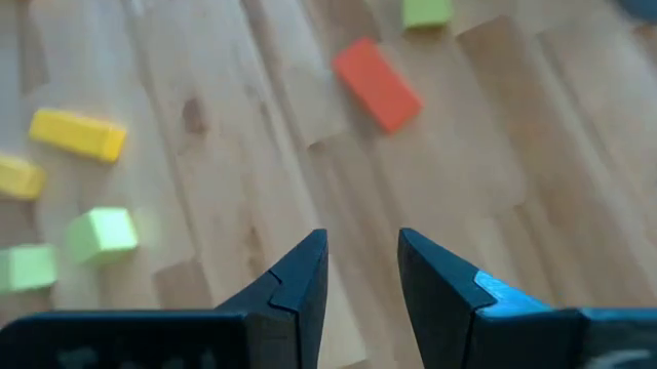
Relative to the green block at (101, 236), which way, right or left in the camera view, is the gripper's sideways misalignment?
right
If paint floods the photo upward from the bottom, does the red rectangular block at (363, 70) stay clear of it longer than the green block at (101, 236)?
yes
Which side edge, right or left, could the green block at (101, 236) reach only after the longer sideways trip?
right
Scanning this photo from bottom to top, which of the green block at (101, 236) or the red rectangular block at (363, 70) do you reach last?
the red rectangular block
